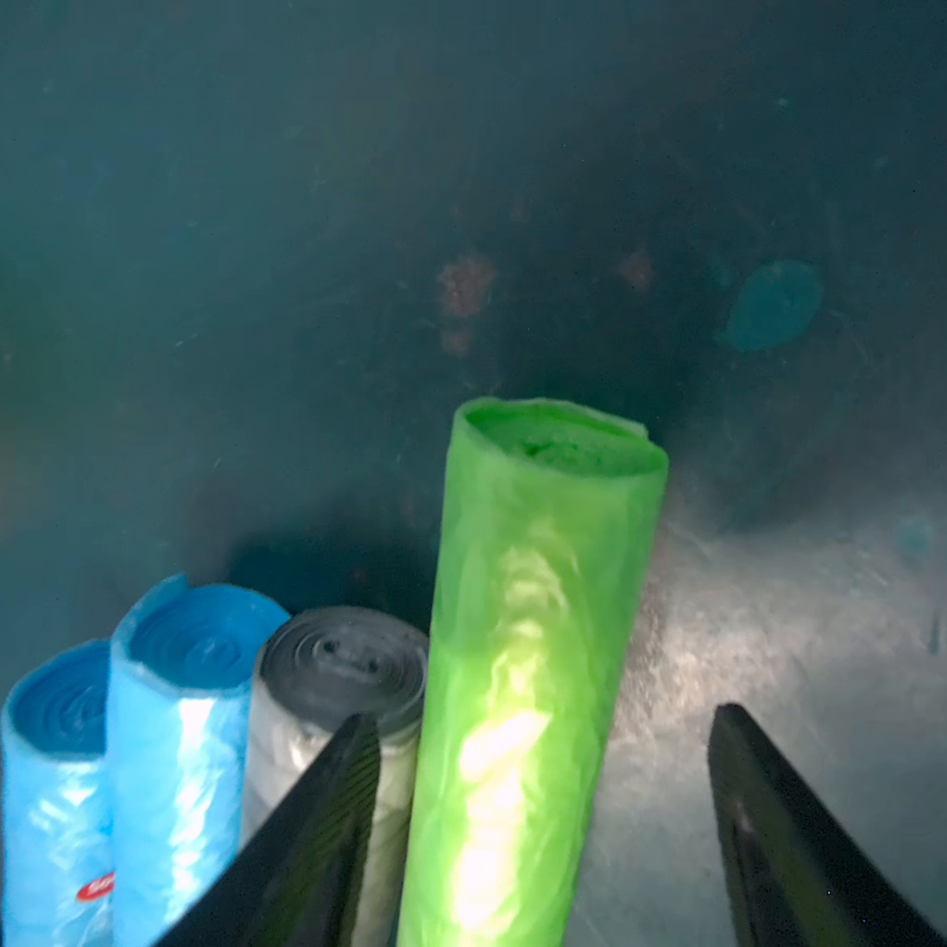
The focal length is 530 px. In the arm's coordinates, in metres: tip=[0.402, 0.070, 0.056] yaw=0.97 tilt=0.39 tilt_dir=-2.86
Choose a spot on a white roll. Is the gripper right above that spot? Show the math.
White roll: pixel (340, 665)
Spot straight below the gripper: (555, 735)
Offset right in the image ≈ -0.060 m
Offset up in the image ≈ -0.008 m, after correcting for the viewing angle (in raw pixels, the point is above the landing spot)
Image right, in the arm's axes = (cos(yaw), sin(yaw)) = (cos(0.97), sin(0.97)) = (0.565, 0.825)
Image up, in the arm's axes = (-sin(yaw), cos(yaw)) = (-0.825, 0.565)
Move = offset right × image right + offset up × image up = -0.060 × (0.565, 0.825) + (-0.008) × (-0.825, 0.565) = (-0.027, -0.054) m
New position = tip + move = (0.402, 0.070) + (-0.027, -0.054) = (0.375, 0.016) m
Length of the move = √((-0.027)² + (-0.054)²) = 0.060 m
Lined up (within 0.02 m)? 0.060 ≥ 0.02, so no
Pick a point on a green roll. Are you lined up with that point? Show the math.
Green roll: pixel (555, 471)
Spot straight below the gripper: (555, 735)
Offset right in the image ≈ -0.001 m
Offset up in the image ≈ 0.048 m
Image right, in the arm's axes = (cos(yaw), sin(yaw)) = (cos(0.97), sin(0.97)) = (0.565, 0.825)
Image up, in the arm's axes = (-sin(yaw), cos(yaw)) = (-0.825, 0.565)
Move = offset right × image right + offset up × image up = -0.001 × (0.565, 0.825) + 0.048 × (-0.825, 0.565) = (-0.040, 0.026) m
New position = tip + move = (0.402, 0.070) + (-0.040, 0.026) = (0.362, 0.096) m
Length of the move = √((-0.040)² + 0.026²) = 0.048 m
Lined up (within 0.02 m)? 0.048 ≥ 0.02, so no
